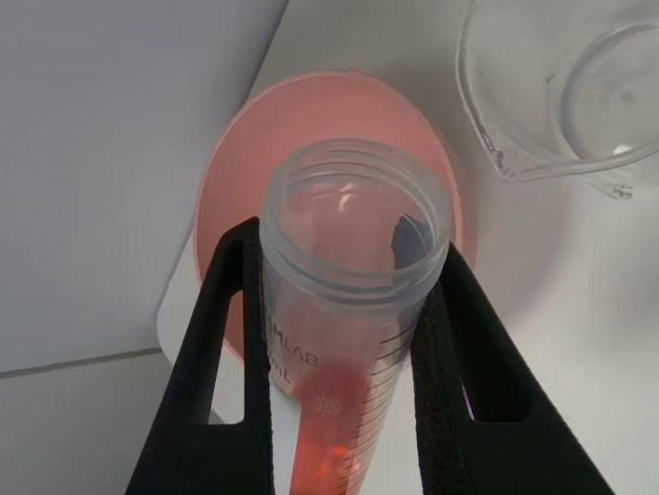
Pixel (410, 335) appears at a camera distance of 112 mm.
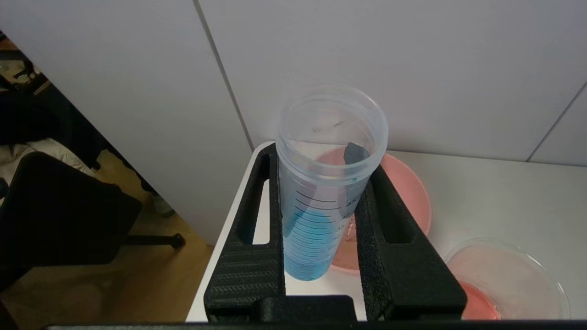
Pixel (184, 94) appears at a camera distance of 454 mm.
